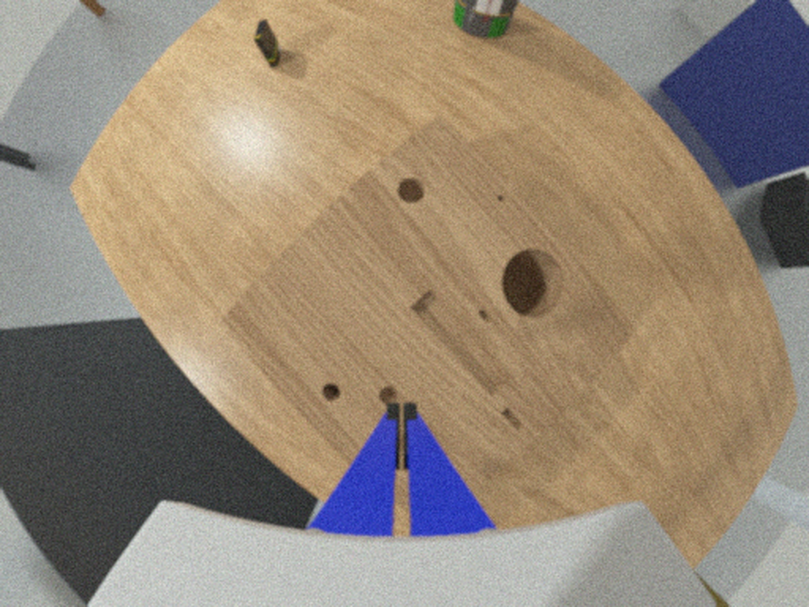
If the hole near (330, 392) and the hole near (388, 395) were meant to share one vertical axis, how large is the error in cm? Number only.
3.7

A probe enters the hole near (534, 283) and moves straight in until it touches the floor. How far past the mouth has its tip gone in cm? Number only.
5.9

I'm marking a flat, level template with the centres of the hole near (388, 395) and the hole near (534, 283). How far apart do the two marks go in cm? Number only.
11.7

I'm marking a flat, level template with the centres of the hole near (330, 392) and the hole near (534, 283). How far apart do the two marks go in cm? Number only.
14.8

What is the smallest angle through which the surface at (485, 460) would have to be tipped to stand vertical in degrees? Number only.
90

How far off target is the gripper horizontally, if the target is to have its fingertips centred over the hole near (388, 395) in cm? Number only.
1.5

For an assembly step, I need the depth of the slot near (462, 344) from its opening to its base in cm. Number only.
0.6

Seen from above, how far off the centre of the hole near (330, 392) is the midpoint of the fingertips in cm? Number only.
4.8

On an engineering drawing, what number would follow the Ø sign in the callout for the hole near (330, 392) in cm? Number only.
1.2

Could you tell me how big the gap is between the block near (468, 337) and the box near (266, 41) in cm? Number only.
20.4

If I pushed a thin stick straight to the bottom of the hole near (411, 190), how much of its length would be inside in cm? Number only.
1.3

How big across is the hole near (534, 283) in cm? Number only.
4.5

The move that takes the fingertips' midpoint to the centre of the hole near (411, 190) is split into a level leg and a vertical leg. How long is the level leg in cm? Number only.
11.8

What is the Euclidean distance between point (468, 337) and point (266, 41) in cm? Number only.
33.7

